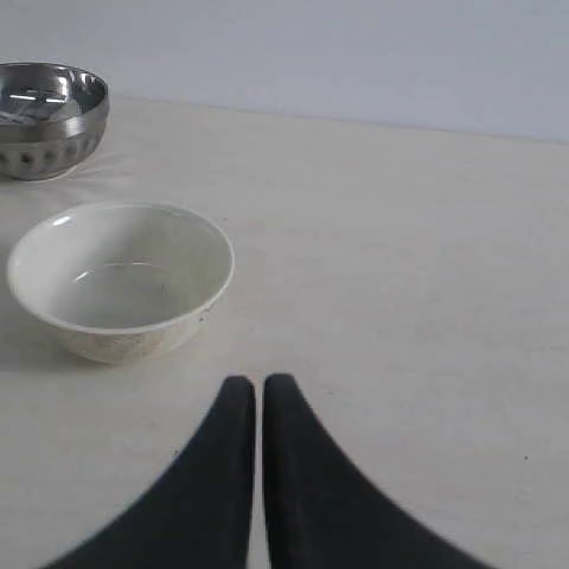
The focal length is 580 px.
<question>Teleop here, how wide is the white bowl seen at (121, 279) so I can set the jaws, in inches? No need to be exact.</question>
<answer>5</answer>
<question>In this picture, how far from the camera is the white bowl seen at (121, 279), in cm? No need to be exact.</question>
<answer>40</answer>
